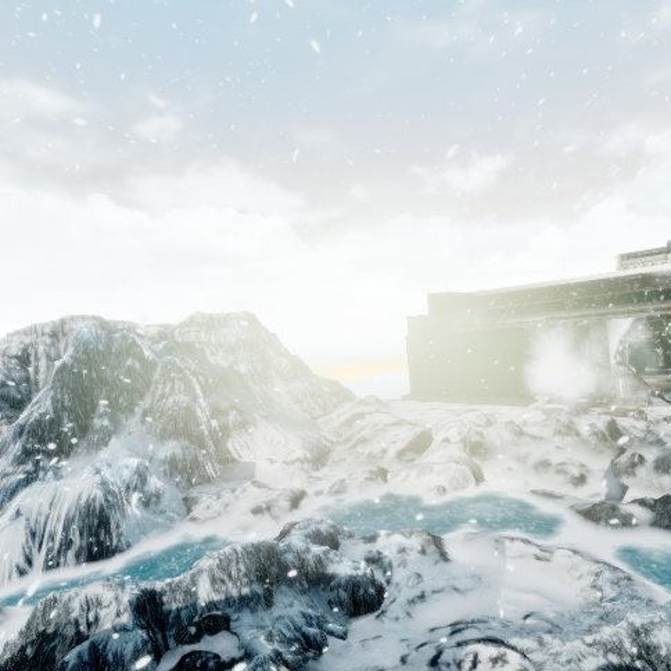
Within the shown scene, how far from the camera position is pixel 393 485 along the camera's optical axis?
1209cm

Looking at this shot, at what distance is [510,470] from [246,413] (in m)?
9.78

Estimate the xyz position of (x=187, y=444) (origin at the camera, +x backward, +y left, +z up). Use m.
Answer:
(-14.37, 4.59, -3.39)

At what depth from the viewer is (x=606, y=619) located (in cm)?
572

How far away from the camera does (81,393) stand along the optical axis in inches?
594

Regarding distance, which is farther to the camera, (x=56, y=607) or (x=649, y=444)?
(x=649, y=444)

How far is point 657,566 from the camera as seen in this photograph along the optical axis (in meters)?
7.57

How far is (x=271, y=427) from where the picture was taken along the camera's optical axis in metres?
16.5

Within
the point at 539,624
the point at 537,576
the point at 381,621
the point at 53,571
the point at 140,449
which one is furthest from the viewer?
the point at 140,449

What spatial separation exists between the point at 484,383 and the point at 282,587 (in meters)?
13.3

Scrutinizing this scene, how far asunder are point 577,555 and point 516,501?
310cm

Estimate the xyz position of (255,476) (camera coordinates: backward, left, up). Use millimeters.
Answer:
(-13703, 2353, -4202)

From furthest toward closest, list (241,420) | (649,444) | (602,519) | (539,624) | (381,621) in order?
(241,420) > (649,444) > (602,519) > (381,621) > (539,624)

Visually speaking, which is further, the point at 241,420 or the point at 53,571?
the point at 241,420

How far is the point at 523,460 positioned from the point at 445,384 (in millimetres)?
7853

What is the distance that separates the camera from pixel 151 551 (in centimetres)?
1000

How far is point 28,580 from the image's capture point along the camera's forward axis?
9181 mm

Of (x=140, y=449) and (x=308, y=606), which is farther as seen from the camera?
(x=140, y=449)

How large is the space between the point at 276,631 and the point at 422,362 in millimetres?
15268

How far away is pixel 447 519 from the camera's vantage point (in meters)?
10.3

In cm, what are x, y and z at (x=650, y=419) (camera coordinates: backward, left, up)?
(-1274, -925, -245)

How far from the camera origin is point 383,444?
14150 millimetres

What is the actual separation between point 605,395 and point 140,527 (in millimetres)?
14134
